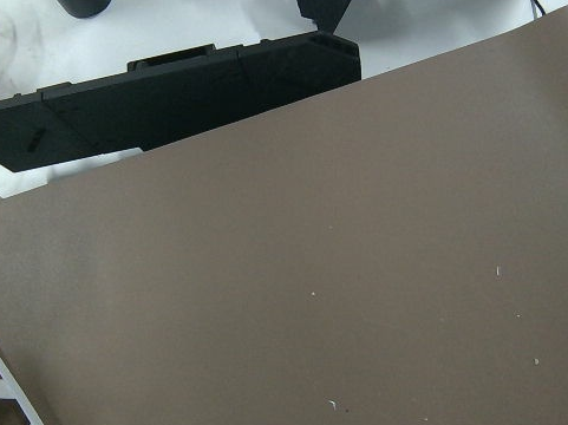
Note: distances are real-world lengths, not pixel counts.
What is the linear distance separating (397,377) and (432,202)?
14.4cm

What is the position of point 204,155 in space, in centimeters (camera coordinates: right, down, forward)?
(-7.3, -5.3, 50.5)

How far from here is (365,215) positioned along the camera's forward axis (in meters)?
0.463

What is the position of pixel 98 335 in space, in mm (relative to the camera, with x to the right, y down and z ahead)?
(-157, 105, 466)

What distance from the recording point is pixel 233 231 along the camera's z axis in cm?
47.7

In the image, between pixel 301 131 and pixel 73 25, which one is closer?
pixel 301 131

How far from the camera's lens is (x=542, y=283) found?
42.3 centimetres

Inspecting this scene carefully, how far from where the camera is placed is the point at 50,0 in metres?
0.730

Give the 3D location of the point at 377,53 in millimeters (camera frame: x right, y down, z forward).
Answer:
(107, -183, 630)

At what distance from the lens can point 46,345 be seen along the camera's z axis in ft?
1.545

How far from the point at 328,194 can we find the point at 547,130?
19.1 cm

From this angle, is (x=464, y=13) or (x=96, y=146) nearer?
(x=96, y=146)

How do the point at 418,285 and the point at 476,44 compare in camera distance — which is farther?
the point at 476,44

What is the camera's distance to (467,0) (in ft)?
2.072

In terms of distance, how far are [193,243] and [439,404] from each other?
0.237m

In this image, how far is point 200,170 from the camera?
0.501 m

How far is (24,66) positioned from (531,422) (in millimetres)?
686

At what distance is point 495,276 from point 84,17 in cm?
59.3

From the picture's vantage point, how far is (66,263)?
493 millimetres

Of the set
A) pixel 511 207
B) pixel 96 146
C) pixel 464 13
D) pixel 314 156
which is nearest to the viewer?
pixel 511 207

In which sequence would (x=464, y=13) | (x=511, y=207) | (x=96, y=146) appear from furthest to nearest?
(x=464, y=13), (x=96, y=146), (x=511, y=207)

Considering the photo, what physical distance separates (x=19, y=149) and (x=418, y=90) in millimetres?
405

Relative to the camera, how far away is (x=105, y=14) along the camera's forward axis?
0.710m
